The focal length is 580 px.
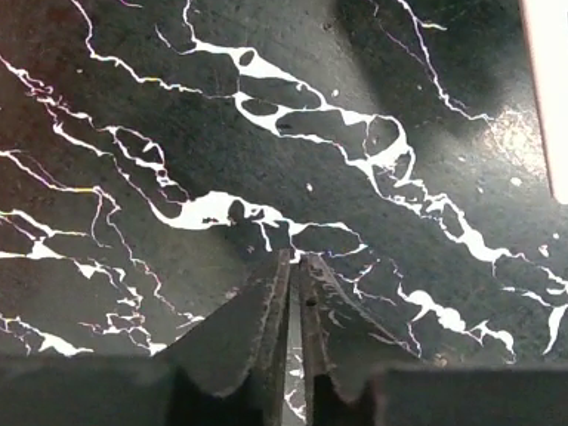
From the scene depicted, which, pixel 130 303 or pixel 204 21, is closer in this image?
pixel 204 21

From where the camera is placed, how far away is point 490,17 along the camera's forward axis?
0.733ft

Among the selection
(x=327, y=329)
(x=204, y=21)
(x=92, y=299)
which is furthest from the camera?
(x=92, y=299)

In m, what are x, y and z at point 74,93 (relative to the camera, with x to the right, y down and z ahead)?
(-0.083, -0.048, 0.230)

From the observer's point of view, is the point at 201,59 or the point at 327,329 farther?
the point at 201,59

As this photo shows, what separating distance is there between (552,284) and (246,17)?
0.171 metres

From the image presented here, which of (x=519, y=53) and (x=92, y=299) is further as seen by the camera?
(x=92, y=299)

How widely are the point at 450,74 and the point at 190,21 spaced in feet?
0.346

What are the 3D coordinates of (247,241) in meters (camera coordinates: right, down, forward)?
(-0.015, 0.012, 0.242)

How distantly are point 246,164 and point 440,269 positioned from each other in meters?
0.093

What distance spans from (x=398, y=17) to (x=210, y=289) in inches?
5.32

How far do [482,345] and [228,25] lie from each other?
173 mm

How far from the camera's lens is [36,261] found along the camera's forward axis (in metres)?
0.244

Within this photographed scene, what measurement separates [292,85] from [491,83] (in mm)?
81

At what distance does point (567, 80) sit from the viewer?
0.405 feet

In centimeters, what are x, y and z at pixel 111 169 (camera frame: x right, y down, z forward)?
(-7.0, -1.8, 23.6)

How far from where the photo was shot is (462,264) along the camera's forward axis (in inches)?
9.61

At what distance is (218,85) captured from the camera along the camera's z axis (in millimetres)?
229

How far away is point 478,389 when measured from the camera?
0.033m

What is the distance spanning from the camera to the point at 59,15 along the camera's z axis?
0.224 metres

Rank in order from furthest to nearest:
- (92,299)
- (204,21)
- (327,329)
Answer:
(92,299) → (204,21) → (327,329)

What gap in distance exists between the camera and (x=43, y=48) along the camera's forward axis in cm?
22.6

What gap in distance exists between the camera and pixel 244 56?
0.227m
